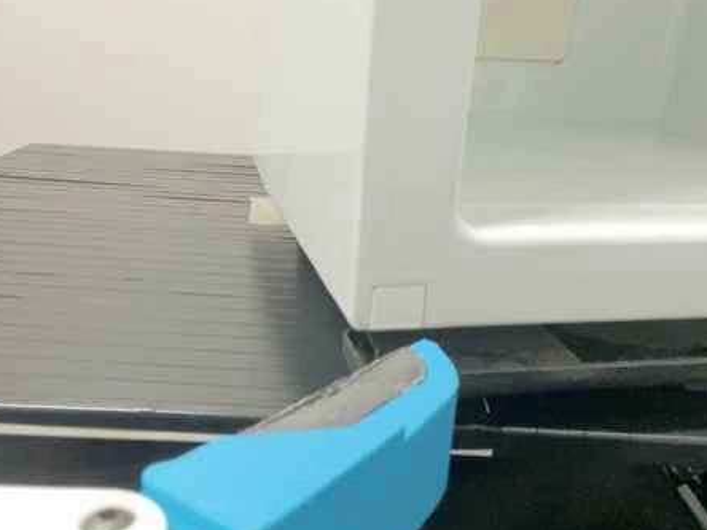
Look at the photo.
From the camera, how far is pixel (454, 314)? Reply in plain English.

Pixel (454, 314) has a depth from the camera of 25.9 centimetres.

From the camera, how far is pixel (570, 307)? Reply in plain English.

Pixel (570, 307) has a depth from the camera of 26.6 centimetres.

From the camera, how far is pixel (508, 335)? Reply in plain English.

Pixel (508, 335) has a depth from the camera of 28.3 centimetres.

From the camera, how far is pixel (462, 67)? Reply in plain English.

Pixel (462, 67) has a depth from the camera of 23.1 centimetres.

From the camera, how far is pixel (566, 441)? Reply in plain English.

Pixel (566, 441) has a depth from the camera of 26.9 centimetres.

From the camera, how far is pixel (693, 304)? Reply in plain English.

Pixel (693, 304) has a depth from the camera of 27.4 centimetres.

